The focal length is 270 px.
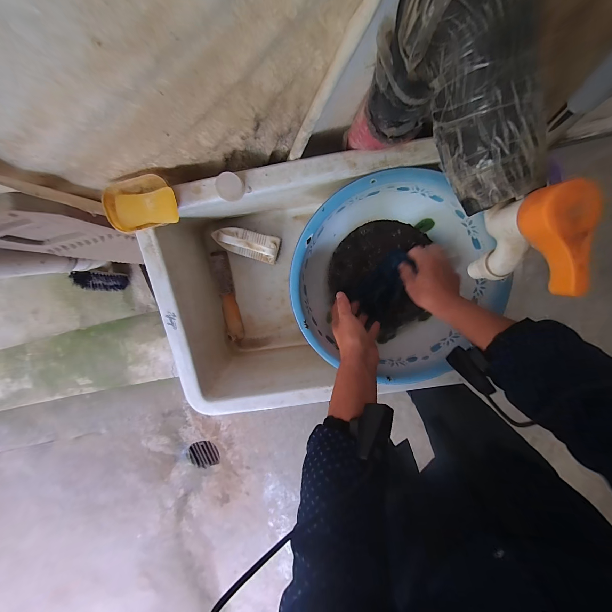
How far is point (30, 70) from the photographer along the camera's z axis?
19.2cm

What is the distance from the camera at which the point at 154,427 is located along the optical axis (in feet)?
4.84

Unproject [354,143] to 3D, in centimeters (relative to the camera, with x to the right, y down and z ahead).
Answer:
(7.2, -23.9, 39.7)

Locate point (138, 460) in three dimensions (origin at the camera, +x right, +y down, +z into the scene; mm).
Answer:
(-930, 859, 1499)

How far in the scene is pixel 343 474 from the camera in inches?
12.10

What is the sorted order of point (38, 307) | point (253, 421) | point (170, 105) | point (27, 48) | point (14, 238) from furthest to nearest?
point (253, 421), point (38, 307), point (14, 238), point (170, 105), point (27, 48)

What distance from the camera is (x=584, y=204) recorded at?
0.452 feet

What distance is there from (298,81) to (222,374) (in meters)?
0.52

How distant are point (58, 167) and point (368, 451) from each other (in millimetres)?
509

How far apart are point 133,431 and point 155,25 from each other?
1.79 m

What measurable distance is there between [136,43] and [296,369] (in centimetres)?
51.3

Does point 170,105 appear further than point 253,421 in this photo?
No

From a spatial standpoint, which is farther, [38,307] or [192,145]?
[38,307]

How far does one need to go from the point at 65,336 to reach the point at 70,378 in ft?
0.79

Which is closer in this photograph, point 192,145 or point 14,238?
point 192,145

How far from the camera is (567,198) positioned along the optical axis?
0.14 m

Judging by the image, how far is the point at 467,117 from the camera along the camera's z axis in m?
0.16

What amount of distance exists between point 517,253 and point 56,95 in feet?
1.22

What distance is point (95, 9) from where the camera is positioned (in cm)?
16.3

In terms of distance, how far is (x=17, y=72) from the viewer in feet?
0.63

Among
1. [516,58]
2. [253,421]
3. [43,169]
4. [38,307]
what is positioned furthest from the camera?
[253,421]

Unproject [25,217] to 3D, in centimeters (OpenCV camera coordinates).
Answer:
(-41.6, -13.2, 40.1)

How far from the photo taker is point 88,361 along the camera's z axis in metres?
1.20
